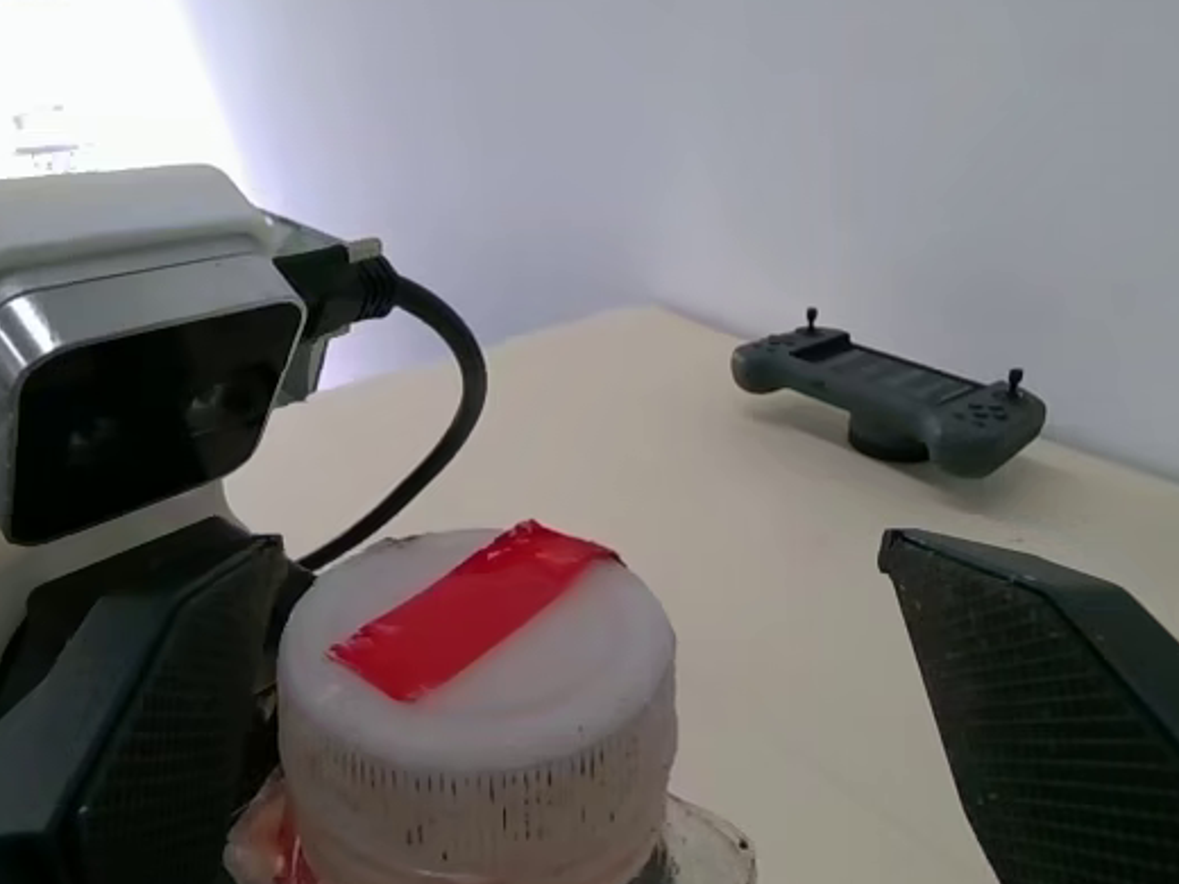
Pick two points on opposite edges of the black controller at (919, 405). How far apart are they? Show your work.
Actual size ≈ 21.0 cm
Edges: (734, 350), (1032, 439)
Apparent size = √((1032 − 734)² + (439 − 350)²) = 311 px
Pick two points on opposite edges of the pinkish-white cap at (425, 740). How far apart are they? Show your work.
Actual size ≈ 4.1 cm
Edges: (282, 740), (674, 740)
Apparent size = 674 − 282 = 392 px
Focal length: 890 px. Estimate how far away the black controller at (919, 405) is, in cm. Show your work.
Distance from the camera = focal length × actual size ÷ apparent size = 890 × 21.0 ÷ 311 = 60.1 cm
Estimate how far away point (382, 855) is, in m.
0.09
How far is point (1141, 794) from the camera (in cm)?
6.3
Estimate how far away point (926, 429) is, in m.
0.55
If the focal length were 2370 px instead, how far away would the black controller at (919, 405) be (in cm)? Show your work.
Distance from the camera = focal length × actual size ÷ apparent size = 2370 × 21.0 ÷ 311 = 160.0 cm
